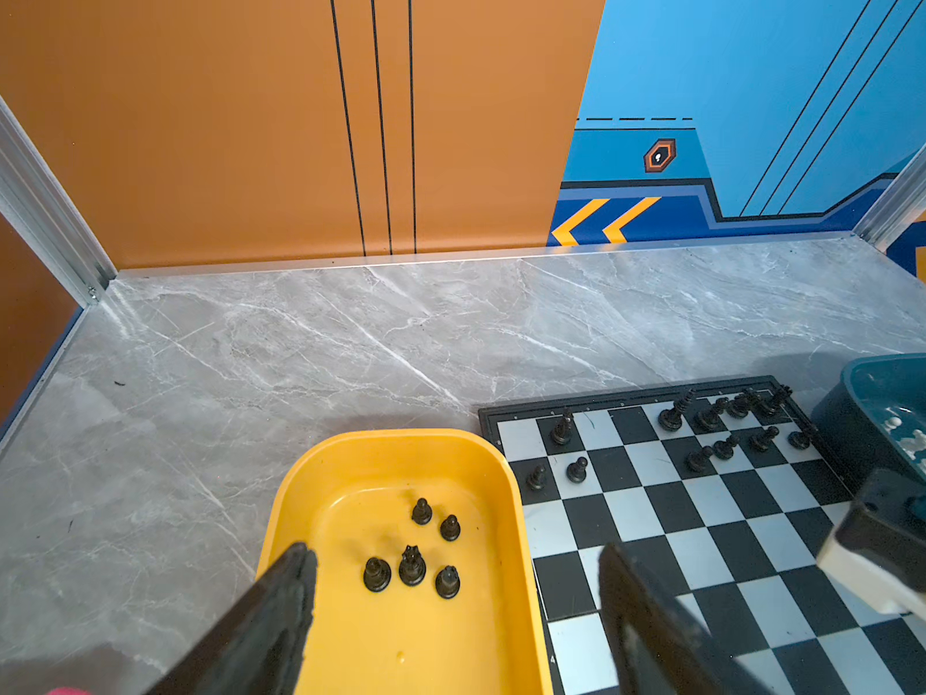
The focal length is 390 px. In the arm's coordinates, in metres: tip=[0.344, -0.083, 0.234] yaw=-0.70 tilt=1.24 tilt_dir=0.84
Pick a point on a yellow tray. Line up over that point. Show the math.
Yellow tray: at (399, 638)
Spot straight below the gripper: (429, 679)
Offset right in the image ≈ -0.021 m
Offset up in the image ≈ 0.020 m
Image right, in the arm's axes = (cos(yaw), sin(yaw)) = (cos(-0.70), sin(-0.70)) = (0.765, -0.644)
Image up, in the arm's axes = (-sin(yaw), cos(yaw)) = (0.644, 0.765)
Move = offset right × image right + offset up × image up = -0.021 × (0.765, -0.644) + 0.020 × (0.644, 0.765) = (-0.003, 0.029) m
New position = tip + move = (0.344, -0.083) + (-0.003, 0.029) = (0.341, -0.054) m
Length of the move = √((-0.003)² + 0.029²) = 0.029 m
Lined up before the move (within 0.02 m)? 0.029 ≥ 0.02, so no
